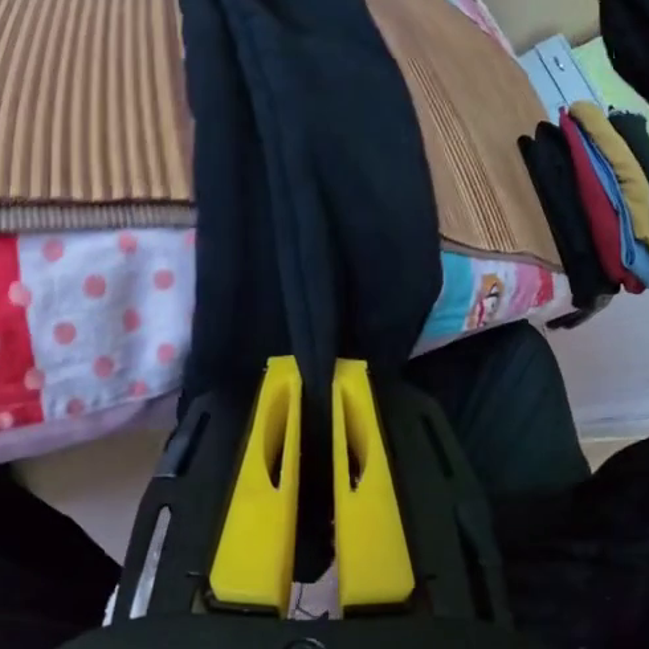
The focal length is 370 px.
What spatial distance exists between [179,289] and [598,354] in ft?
8.733

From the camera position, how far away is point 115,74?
142 millimetres

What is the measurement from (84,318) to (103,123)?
8.5cm

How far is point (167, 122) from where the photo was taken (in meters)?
0.154

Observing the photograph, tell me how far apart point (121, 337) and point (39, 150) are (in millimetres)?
84

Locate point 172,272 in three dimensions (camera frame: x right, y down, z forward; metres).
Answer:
(-0.063, -0.023, 0.148)

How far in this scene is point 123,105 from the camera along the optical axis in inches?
5.60

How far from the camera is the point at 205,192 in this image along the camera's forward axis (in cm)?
14.7

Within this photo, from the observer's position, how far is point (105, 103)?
136 millimetres

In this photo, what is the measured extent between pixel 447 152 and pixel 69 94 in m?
0.350

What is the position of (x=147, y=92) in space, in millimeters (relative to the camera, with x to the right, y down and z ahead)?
(-84, -115, 151)

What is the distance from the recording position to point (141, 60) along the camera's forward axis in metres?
0.153

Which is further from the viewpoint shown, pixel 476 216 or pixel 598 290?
pixel 598 290

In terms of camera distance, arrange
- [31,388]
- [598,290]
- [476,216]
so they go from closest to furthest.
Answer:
[31,388] → [476,216] → [598,290]

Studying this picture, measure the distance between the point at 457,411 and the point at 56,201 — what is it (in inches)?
17.08

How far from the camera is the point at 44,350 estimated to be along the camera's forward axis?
0.385 ft

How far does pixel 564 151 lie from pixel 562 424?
0.517 meters

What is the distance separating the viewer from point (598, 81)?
1.502 m

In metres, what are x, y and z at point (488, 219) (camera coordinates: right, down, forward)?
(0.179, -0.119, 0.384)

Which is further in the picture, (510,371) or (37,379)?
(510,371)

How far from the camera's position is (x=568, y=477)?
35.6 centimetres

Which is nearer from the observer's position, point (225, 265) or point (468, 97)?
point (225, 265)

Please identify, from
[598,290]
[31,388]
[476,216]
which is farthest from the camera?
[598,290]
